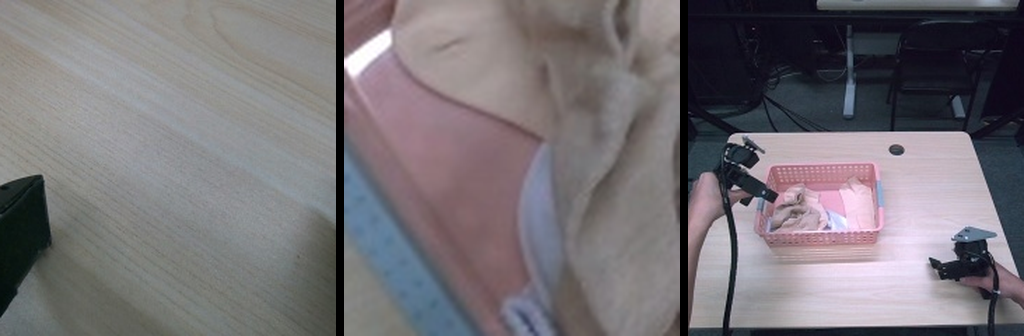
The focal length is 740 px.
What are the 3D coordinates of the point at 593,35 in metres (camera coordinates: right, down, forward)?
(0.023, -0.037, 0.213)

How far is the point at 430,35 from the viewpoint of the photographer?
25.9cm

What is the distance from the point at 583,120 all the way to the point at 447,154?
0.071m

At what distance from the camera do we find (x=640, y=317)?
0.189 metres

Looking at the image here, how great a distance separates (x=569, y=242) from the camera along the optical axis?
0.624ft

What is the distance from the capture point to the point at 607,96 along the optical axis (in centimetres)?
19.4

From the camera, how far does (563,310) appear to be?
0.213 metres

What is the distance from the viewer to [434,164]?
0.840 feet

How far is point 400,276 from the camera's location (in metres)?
0.170

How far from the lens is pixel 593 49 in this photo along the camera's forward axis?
0.215m

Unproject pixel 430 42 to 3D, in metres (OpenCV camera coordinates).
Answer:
(-0.028, -0.043, 0.259)

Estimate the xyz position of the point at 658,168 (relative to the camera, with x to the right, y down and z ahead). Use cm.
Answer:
(4.0, 0.0, 20.0)

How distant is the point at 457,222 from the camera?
25.3 cm
